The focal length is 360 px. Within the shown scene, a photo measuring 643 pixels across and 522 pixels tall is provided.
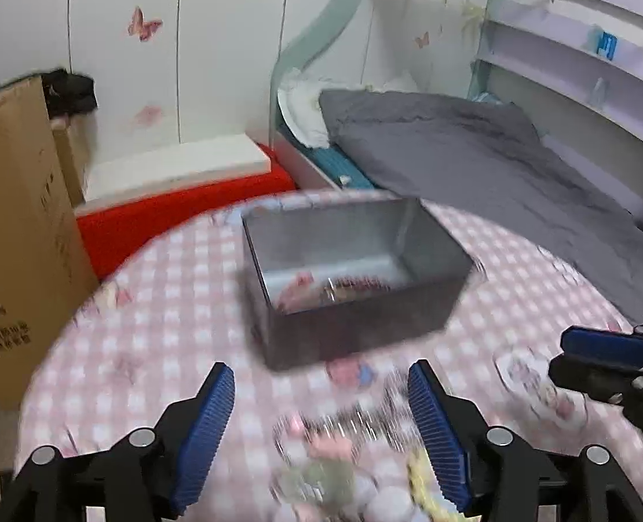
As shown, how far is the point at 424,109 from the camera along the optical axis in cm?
125.9

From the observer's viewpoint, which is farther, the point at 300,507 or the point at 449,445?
the point at 300,507

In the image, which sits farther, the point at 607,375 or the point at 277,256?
the point at 277,256

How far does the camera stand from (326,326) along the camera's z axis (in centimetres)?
20.4

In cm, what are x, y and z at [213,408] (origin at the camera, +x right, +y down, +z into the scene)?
(-3.1, 4.2, 9.4)

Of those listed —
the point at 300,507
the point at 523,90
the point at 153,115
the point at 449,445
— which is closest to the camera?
the point at 449,445

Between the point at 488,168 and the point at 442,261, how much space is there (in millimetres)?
927

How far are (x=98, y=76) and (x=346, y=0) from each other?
973mm

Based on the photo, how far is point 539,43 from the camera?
1.263 metres

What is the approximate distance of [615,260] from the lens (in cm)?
72.4

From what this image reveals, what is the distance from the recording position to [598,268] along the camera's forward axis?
0.702 meters

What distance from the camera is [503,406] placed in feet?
0.706

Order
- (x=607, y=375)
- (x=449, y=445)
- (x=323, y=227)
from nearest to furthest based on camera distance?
(x=449, y=445) → (x=607, y=375) → (x=323, y=227)

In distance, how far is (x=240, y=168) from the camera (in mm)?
1137

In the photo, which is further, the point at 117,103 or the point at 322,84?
the point at 322,84

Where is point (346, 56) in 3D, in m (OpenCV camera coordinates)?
(0.104, -0.867, 1.339)

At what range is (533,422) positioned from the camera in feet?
0.670

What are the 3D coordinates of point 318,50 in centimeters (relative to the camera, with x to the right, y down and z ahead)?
(-1.0, -84.3, 125.4)

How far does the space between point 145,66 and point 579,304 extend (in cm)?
135.7

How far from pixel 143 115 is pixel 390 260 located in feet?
3.955

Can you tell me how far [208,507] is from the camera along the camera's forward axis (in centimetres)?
15.2

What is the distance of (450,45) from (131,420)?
1930 mm

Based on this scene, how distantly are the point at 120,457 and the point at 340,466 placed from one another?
15.0cm
